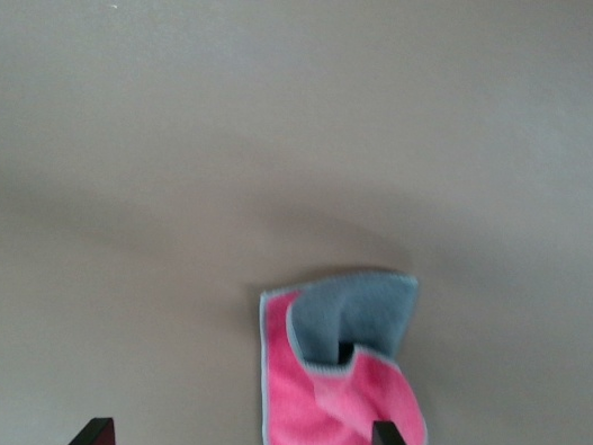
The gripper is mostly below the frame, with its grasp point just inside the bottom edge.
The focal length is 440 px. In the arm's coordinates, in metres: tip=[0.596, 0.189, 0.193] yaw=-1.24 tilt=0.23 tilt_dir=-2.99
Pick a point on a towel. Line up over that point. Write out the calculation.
Towel: pixel (332, 331)
Spot straight below the gripper: (270, 264)
Offset right in the picture ≈ 0.047 m
Offset up in the picture ≈ -0.038 m
Picture right, in the arm's axes = (cos(yaw), sin(yaw)) = (cos(-1.24), sin(-1.24)) = (0.325, -0.946)
Picture up, in the arm's axes = (-sin(yaw), cos(yaw)) = (0.946, 0.325)
Move = offset right × picture right + offset up × picture up = 0.047 × (0.325, -0.946) + (-0.038) × (0.946, 0.325) = (-0.021, -0.057) m
New position = tip + move = (0.596, 0.189) + (-0.021, -0.057) = (0.575, 0.132) m
Length of the move = √((-0.021)² + (-0.057)²) = 0.061 m
Lined up before moving (within 0.02 m)? 0.061 ≥ 0.02, so no
